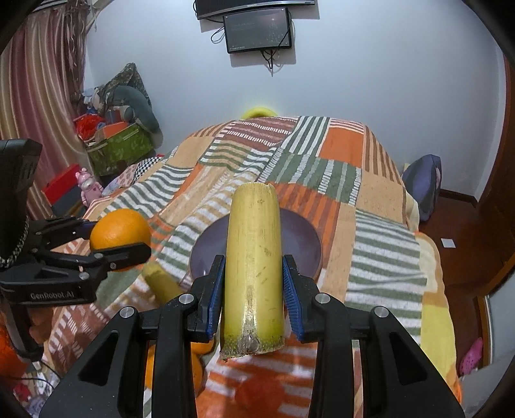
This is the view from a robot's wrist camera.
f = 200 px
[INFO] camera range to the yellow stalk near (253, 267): 10 cm.
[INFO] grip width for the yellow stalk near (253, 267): 3 cm.
